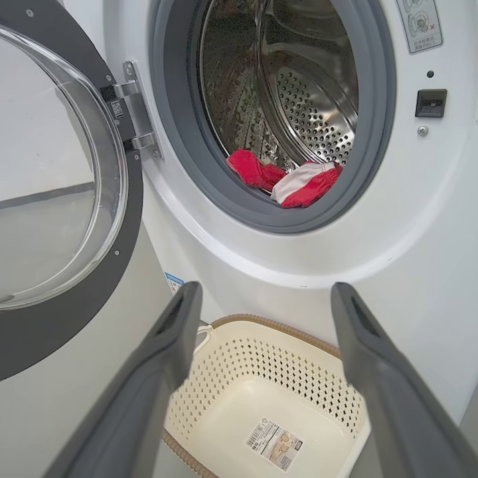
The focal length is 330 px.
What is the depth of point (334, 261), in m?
0.417
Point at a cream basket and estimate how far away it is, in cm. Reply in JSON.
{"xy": [266, 374], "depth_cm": 59.8}
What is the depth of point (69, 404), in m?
0.626
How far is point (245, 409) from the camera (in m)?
0.575
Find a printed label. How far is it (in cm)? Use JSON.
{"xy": [272, 440], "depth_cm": 52.1}
